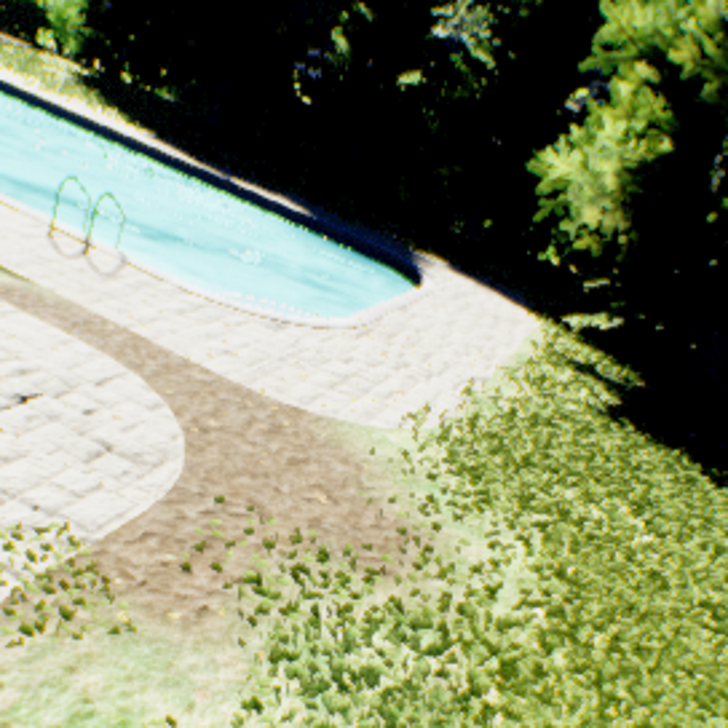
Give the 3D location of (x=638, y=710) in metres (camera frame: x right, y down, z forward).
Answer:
(2.34, 3.01, 7.17)

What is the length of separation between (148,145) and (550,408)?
14680mm

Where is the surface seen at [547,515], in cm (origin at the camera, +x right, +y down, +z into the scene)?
(222, 192, 1049)

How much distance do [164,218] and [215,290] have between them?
3.89m

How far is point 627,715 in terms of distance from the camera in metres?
7.05

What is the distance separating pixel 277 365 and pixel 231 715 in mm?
6929

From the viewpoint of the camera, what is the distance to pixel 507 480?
10.8 metres

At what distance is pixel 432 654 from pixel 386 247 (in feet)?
56.7

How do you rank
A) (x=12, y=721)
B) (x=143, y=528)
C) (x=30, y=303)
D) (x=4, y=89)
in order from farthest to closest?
(x=4, y=89) > (x=30, y=303) > (x=143, y=528) > (x=12, y=721)

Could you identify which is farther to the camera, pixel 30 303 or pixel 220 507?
pixel 30 303

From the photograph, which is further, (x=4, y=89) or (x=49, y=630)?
(x=4, y=89)

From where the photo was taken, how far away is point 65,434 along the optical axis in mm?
7998

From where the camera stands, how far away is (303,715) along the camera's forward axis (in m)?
5.64

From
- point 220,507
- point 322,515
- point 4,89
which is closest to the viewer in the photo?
point 220,507

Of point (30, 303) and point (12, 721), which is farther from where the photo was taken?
point (30, 303)

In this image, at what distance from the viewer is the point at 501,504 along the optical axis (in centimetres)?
1034

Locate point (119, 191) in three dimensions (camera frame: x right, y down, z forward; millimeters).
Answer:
(-7049, -4731, 24893)

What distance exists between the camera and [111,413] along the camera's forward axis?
8.75 metres

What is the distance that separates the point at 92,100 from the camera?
27887mm

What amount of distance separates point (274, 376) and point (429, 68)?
20.8m

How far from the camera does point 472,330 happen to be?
18.1m

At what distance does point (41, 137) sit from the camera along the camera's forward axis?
25.4 metres

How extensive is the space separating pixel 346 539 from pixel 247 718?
2.88 meters
